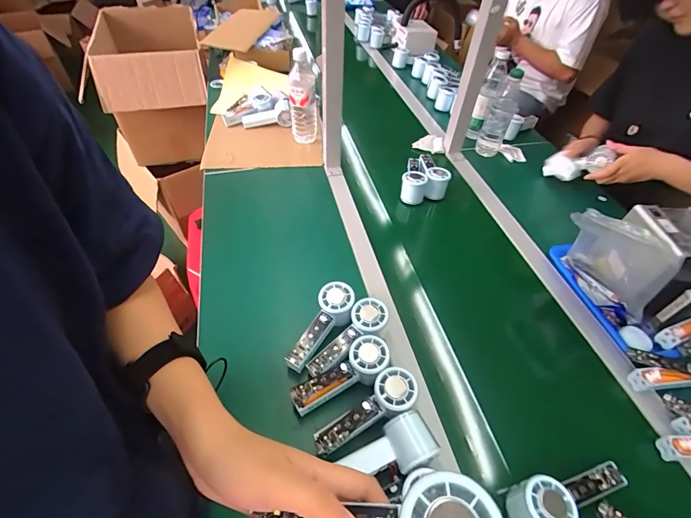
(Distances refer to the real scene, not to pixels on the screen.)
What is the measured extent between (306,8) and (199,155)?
883mm

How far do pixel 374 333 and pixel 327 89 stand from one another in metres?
0.514

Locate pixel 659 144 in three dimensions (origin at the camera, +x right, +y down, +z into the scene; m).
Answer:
(0.721, -0.263, 0.803)

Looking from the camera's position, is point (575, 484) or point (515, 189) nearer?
point (575, 484)

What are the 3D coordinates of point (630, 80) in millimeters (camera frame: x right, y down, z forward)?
(742, -464, 909)

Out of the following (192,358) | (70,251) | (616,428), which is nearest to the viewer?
(70,251)

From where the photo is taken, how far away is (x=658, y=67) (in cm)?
83.8

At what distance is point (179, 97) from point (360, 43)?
2.420 feet

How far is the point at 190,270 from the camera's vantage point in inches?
34.72

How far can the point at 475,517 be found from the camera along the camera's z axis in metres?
0.195

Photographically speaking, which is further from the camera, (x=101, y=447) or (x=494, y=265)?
(x=494, y=265)

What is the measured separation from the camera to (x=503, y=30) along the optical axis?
4.653 ft

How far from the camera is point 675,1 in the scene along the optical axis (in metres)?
0.735

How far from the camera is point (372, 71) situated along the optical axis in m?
1.394

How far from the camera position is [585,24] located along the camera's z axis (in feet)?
4.688

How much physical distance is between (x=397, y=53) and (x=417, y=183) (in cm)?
79.2

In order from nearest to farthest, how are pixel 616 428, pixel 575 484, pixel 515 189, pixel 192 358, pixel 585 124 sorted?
pixel 192 358
pixel 575 484
pixel 616 428
pixel 515 189
pixel 585 124

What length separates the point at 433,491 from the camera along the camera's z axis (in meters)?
0.206

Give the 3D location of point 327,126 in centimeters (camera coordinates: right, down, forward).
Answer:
(-4.2, -30.4, 80.0)

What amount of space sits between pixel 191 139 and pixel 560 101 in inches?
62.56

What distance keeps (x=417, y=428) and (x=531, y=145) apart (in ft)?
3.023

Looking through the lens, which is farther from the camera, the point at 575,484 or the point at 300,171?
the point at 300,171

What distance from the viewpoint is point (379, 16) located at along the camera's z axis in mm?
1542
